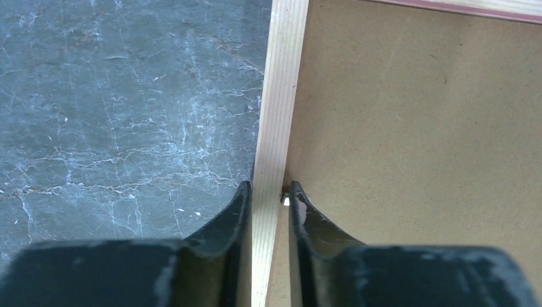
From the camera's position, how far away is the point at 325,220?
93 millimetres

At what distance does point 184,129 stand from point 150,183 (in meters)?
0.04

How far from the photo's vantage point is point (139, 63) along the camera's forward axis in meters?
0.14

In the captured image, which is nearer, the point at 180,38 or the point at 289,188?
the point at 180,38

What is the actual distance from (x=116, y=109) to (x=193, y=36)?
59 mm

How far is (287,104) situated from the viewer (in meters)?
0.14

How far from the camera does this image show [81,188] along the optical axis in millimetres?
165

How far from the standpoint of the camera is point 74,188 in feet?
0.54

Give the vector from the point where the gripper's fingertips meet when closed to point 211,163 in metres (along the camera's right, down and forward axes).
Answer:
(-0.035, -0.013, 0.009)

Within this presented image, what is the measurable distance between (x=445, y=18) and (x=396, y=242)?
0.423 feet

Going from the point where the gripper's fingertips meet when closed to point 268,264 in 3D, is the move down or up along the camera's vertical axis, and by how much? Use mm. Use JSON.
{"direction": "down", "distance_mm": 50}

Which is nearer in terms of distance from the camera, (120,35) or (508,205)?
(120,35)

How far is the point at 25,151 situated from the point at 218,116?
0.12 metres

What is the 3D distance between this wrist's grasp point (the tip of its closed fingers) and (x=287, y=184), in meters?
0.02

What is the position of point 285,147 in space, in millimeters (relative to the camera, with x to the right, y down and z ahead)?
(5, -4, 151)

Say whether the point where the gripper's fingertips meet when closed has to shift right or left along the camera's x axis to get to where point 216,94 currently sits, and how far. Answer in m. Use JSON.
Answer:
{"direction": "left", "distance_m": 0.029}

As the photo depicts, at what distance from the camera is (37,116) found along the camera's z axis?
15.1cm

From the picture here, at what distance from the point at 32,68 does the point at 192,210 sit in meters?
0.11

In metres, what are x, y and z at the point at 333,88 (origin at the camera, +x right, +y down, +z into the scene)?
(0.030, -0.035, 0.145)

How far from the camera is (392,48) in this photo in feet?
0.46

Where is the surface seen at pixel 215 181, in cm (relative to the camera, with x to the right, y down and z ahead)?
(-3.5, 1.6, 16.2)

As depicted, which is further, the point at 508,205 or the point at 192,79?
the point at 508,205

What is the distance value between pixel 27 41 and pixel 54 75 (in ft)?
0.06

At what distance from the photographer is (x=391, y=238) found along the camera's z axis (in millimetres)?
173

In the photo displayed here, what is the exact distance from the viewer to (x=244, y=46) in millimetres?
138
